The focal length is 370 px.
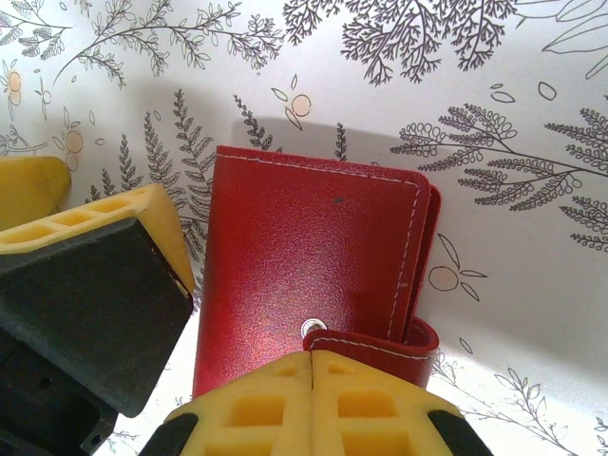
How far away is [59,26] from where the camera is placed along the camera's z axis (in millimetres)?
177

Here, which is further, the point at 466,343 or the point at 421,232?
the point at 466,343

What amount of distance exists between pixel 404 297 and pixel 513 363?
45 millimetres

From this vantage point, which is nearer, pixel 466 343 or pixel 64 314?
pixel 64 314

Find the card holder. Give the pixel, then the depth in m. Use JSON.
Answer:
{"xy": [304, 247], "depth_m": 0.105}

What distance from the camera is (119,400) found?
10.4cm

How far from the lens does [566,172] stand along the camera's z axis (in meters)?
0.10

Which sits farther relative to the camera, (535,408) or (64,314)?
(535,408)

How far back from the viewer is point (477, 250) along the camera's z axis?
0.11 m

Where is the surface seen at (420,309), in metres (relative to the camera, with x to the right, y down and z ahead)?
(0.036, 0.026, 0.117)

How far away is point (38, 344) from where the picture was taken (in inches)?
3.28

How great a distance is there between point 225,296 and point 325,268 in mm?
37

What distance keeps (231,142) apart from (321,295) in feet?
0.24

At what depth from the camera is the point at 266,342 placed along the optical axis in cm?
11.3

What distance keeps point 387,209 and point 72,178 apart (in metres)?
0.17

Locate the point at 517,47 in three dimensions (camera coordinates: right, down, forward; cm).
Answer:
(5.6, -4.8, 9.8)

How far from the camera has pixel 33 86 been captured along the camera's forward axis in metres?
0.19

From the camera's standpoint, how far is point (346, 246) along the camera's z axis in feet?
0.32
